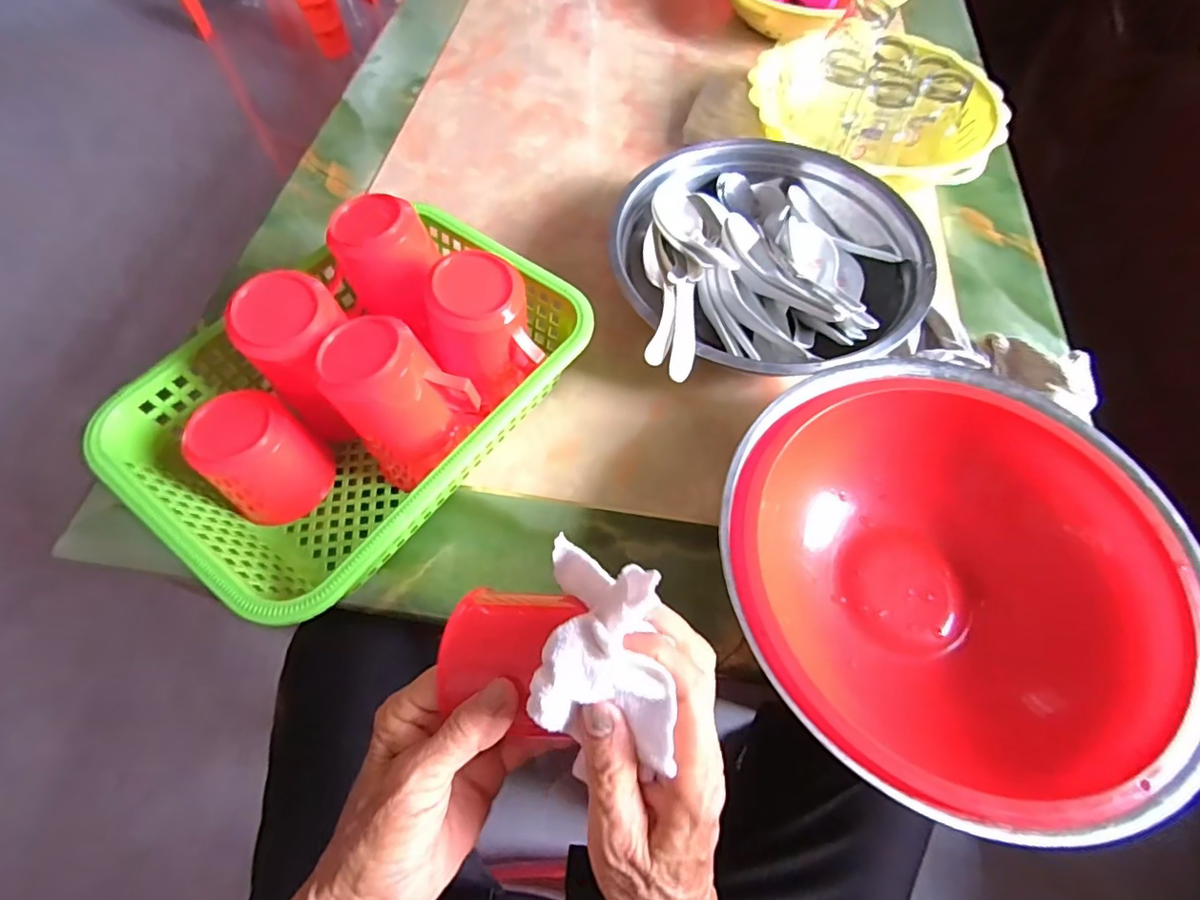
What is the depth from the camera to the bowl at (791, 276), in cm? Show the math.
Opposite edges: (609, 255), (936, 255)
Physical span across the line of sight ~ 28.8 cm
Span in pixels = 936 - 609 = 327 px
Focal length ~ 560 px
Distance from the camera = focal length * physical span / span in pixels = 560 * 28.8 / 327 = 49.3 cm
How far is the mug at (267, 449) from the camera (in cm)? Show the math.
Opposite edges: (203, 403), (313, 510)
Physical span across the line of sight ~ 10.8 cm
Span in pixels = sqrt((313 - 203)**2 + (510 - 403)**2) = 153 px
Distance from the camera = focal length * physical span / span in pixels = 560 * 10.8 / 153 = 39.5 cm
